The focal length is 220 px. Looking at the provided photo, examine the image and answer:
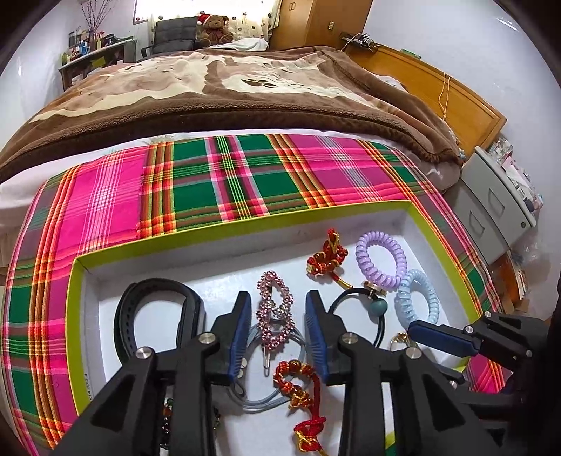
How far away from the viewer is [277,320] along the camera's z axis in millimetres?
121

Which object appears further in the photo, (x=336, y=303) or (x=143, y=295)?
(x=336, y=303)

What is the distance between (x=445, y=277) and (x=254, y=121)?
36.3 centimetres

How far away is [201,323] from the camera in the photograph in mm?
108

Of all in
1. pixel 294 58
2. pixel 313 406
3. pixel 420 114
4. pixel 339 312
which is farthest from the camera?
pixel 294 58

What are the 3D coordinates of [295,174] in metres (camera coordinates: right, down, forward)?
(0.018, -0.069, 0.215)

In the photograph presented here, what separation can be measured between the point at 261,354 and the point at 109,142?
0.40 metres

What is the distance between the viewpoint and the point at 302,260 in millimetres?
155

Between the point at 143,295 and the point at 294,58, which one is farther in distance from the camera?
the point at 294,58

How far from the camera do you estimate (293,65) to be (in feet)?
3.11

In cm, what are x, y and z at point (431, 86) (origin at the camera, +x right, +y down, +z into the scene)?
(96.1, -96.3, 81.4)

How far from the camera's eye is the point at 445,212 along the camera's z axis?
0.804 ft

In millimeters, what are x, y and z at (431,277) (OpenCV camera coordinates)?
(149, 35, 168)

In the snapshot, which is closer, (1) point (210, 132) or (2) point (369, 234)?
(2) point (369, 234)

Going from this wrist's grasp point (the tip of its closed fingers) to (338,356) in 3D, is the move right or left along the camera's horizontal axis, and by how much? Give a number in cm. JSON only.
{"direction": "right", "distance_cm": 2.3}

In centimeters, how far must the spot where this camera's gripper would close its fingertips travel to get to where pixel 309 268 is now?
3.2

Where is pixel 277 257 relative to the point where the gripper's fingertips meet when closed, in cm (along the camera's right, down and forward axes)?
(0.0, -2.4, 2.1)

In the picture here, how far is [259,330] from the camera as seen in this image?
0.12 m

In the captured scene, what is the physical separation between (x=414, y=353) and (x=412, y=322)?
8.1 centimetres

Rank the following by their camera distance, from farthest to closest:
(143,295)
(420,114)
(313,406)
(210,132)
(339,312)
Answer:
(420,114), (210,132), (339,312), (143,295), (313,406)

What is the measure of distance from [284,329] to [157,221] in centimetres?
12.5

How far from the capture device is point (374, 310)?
5.29 inches

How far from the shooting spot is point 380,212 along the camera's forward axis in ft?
0.56

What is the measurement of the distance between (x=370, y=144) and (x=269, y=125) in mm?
179

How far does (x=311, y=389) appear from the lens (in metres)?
0.10

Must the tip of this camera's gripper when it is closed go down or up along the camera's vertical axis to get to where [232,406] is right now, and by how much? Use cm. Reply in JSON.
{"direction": "down", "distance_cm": 5.6}

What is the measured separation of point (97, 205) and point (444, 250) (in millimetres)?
322
